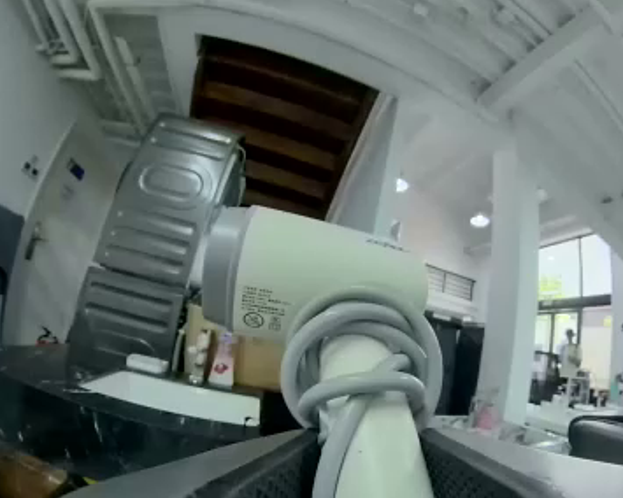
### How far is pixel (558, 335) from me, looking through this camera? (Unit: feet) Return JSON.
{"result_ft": 13.4}

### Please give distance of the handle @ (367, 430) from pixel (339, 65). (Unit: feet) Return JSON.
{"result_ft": 6.3}

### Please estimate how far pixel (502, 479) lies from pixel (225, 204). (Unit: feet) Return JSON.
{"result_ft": 5.1}

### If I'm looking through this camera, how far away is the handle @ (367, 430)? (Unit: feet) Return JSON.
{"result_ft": 0.3}

